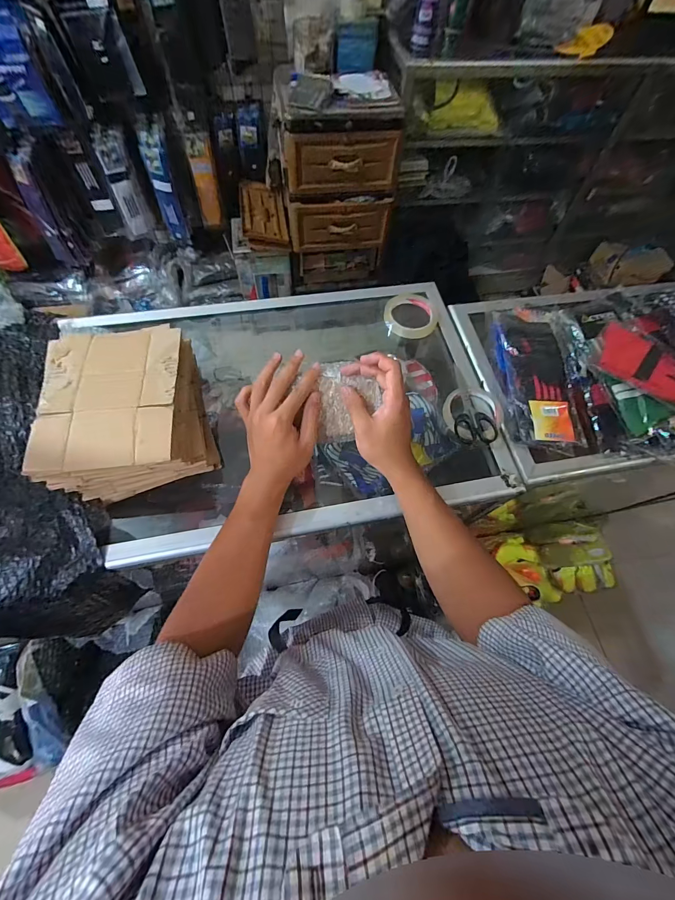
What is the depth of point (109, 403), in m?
0.434
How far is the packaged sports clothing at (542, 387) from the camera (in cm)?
60.0
